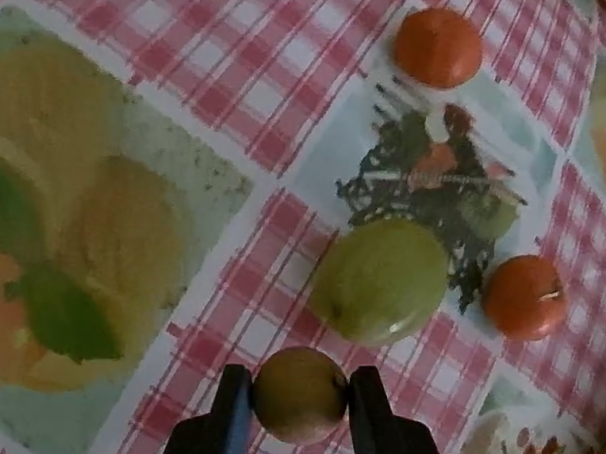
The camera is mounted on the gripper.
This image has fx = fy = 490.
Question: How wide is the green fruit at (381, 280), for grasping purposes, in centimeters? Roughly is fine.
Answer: 4 centimetres

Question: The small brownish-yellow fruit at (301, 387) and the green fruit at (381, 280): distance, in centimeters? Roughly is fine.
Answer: 5 centimetres

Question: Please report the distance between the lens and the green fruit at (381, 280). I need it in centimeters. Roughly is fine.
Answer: 14 centimetres

